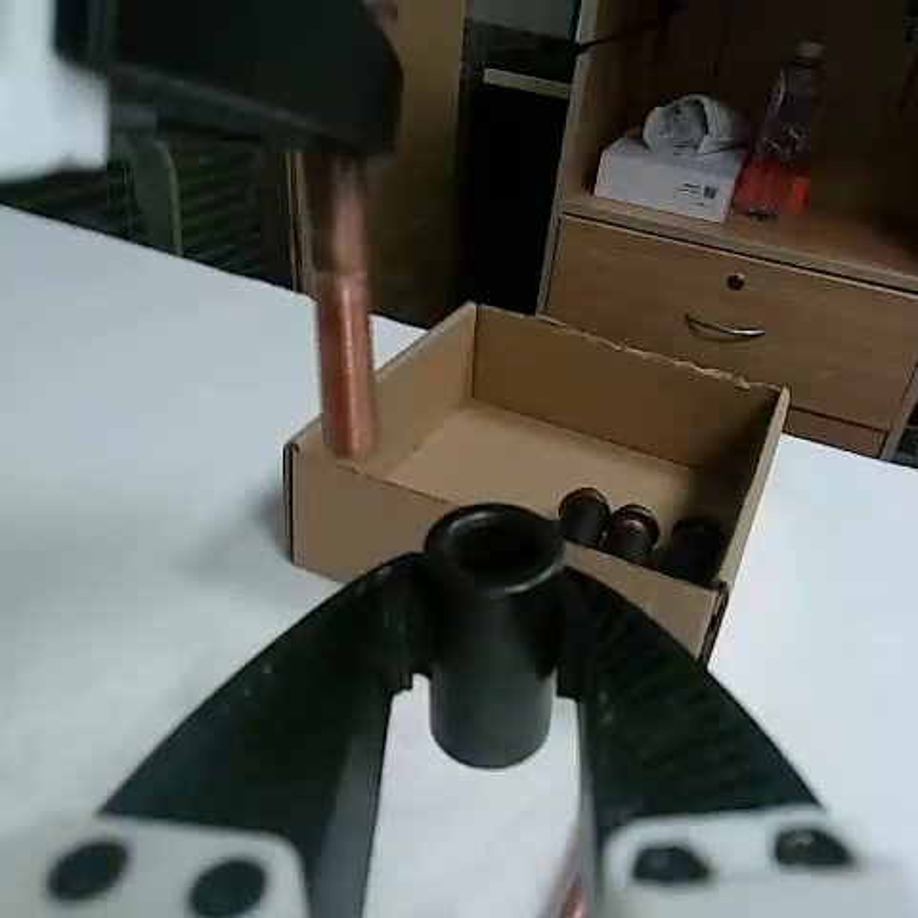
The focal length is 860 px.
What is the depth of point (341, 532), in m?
0.30
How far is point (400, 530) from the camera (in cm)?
28.9
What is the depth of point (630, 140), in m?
1.28
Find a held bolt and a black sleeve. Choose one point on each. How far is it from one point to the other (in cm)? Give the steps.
Held bolt: pixel (337, 287), depth ≈ 14.7 cm
Black sleeve: pixel (496, 653), depth ≈ 12.4 cm
Difference in the image plane ≈ 6.4 cm
Depth difference = 14.7 - 12.4 = 2.3 cm
Distance = √(difference in the image plane² + depth difference²) = √(6.4² + 2.3²) = 6.8 cm
